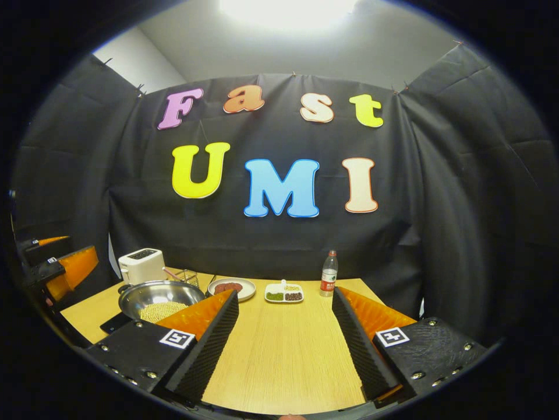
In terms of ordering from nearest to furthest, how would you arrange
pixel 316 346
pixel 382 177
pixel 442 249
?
pixel 316 346, pixel 442 249, pixel 382 177

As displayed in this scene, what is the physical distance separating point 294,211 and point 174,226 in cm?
63.3

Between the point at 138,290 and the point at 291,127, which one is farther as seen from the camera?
the point at 291,127

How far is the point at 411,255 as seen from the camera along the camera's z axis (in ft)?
2.413

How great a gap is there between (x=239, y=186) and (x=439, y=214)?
946 millimetres

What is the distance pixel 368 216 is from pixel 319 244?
0.939 feet

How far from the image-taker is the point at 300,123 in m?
0.846

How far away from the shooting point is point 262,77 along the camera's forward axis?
846mm

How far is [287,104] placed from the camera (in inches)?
33.28

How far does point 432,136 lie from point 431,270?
2.393 feet

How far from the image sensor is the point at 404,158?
78.1 centimetres

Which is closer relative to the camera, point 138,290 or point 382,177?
point 138,290

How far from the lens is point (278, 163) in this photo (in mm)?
856

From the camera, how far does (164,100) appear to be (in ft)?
2.805

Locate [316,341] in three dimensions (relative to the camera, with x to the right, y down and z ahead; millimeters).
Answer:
(105, 434, 410)

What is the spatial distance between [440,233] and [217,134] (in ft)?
3.949

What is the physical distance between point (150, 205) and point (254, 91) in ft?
3.044

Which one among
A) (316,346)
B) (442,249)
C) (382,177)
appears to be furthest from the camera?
(382,177)

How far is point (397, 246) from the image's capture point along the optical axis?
0.801 metres

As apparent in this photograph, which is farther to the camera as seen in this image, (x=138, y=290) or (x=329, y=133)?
(x=329, y=133)

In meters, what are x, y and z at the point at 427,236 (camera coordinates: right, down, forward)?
(0.689, 0.136, 0.666)

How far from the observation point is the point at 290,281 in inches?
33.40

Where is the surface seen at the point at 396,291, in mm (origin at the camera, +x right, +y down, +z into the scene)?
(627, 490, 767)
